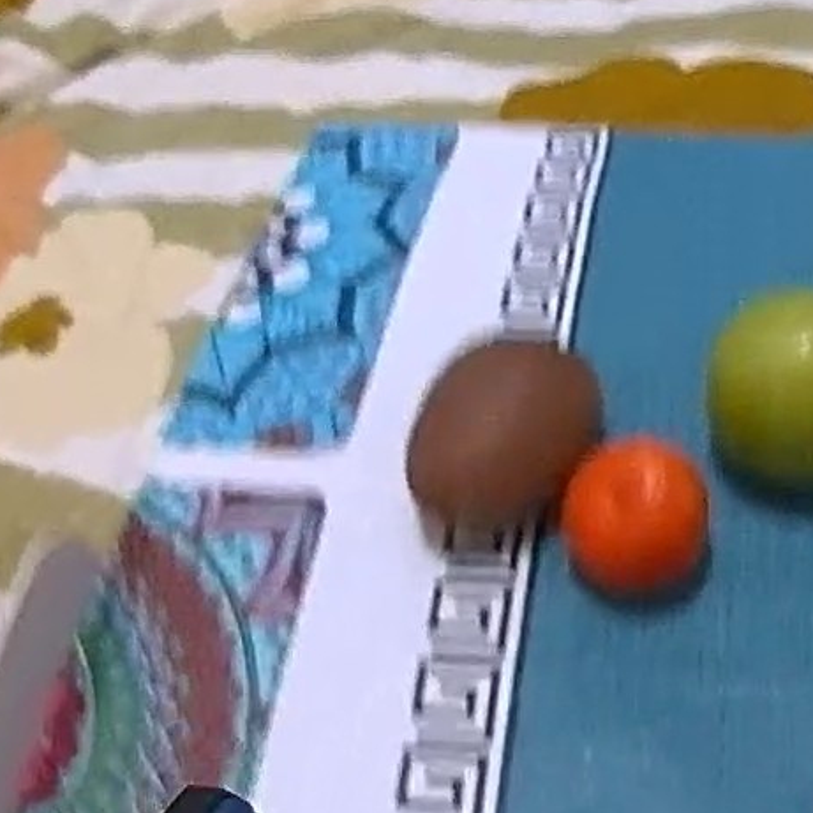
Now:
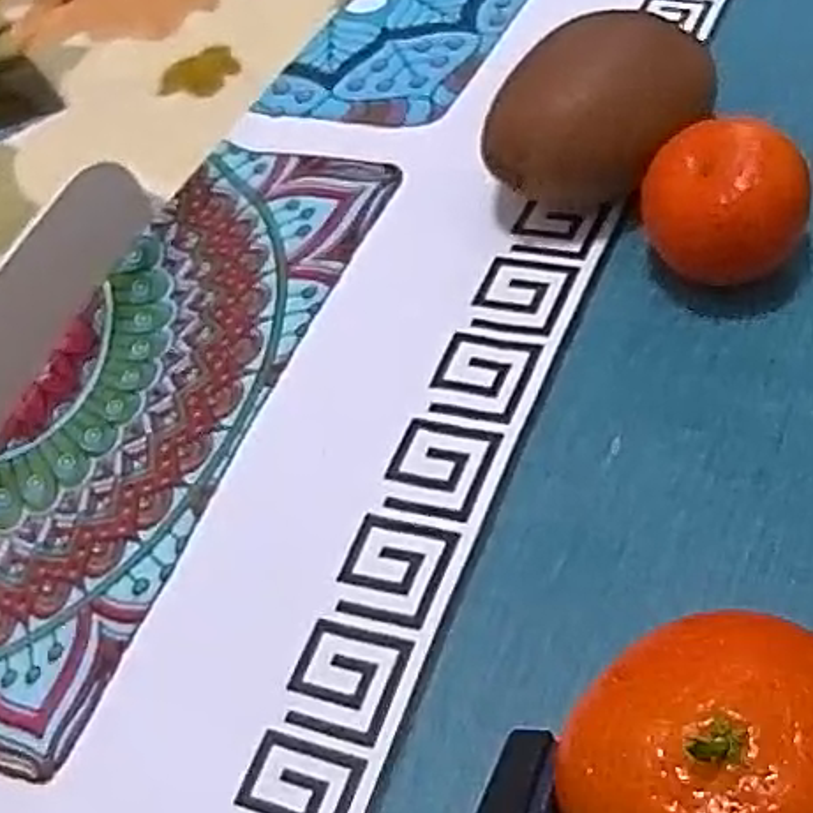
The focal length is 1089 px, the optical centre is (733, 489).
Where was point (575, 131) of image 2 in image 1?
[492, 465]
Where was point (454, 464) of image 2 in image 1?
[453, 785]
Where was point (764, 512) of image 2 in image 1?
[724, 789]
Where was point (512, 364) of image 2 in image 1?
[479, 685]
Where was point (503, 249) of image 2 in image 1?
[441, 570]
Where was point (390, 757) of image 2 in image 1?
out of view
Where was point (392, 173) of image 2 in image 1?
[316, 503]
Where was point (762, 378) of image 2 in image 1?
[695, 669]
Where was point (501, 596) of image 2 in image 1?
out of view
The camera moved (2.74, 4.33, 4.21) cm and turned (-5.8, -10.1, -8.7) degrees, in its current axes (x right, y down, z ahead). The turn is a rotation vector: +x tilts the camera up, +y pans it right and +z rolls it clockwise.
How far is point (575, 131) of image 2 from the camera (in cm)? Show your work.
Match in image 1: (492, 465)
Lens distortion: too large to triangulate
Depth by eye ~ 23.8 cm
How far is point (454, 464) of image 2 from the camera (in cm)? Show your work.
Match in image 1: (453, 785)
Lens distortion: too large to triangulate
Depth by eye ~ 22.0 cm
